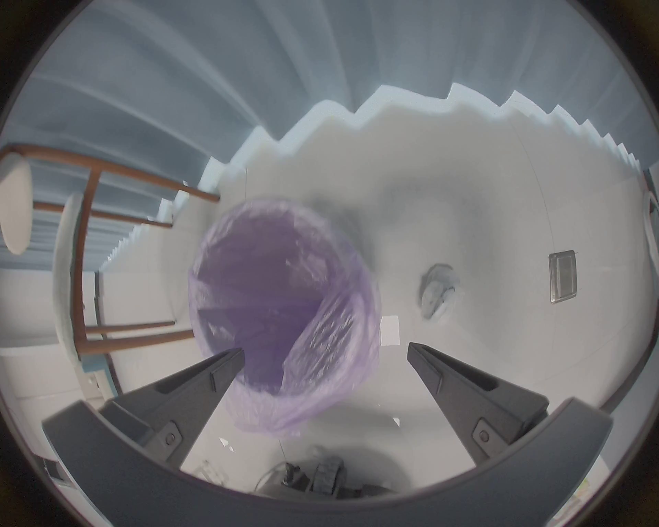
Operator: distance camera pixel 458,237
Give it in cm.
Robot: about 31.5 cm
Operator: Find the depth of pixel 392,382. Give it in cm.
Robot: about 33.5 cm
Operator: Is the gap between the camera and pixel 325,103 smaller than 70 cm?
Robot: yes
Operator: How far do you reckon pixel 284,102 is from pixel 365,121, in cm?
Robot: about 20.8 cm
Operator: Now determine: pixel 468,228 or pixel 365,121, which is farther from the camera?
Robot: pixel 365,121
Operator: Please give distance of pixel 468,228 from pixel 392,382. Give it in cm.
Robot: about 36.6 cm
